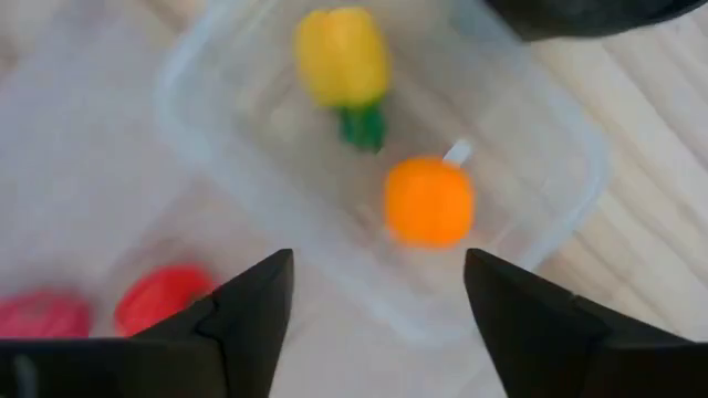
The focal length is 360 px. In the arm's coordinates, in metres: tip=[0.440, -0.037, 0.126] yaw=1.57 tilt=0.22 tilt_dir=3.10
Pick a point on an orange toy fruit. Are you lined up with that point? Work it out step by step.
Orange toy fruit: pixel (428, 191)
Where the gripper would land: (365, 203)
Gap right in the image ~ 0.031 m
Gap up in the image ~ 0.013 m
Image right, in the arm's axes = (cos(yaw), sin(yaw)) = (cos(1.57), sin(1.57)) = (0.001, 1.000)
Image up, in the arm's axes = (-sin(yaw), cos(yaw)) = (-1.000, 0.001)
Move = gap right * image right + gap up * image up = 0.031 * (0.001, 1.000) + 0.013 * (-1.000, 0.001) = (-0.013, 0.031) m
Target = tip + move = (0.440, -0.037) + (-0.013, 0.031) = (0.427, -0.006) m
Distance to move = sqrt((-0.013)**2 + 0.031**2) = 0.034 m
Lined up (within 0.02 m)? 0.034 >= 0.02, so no
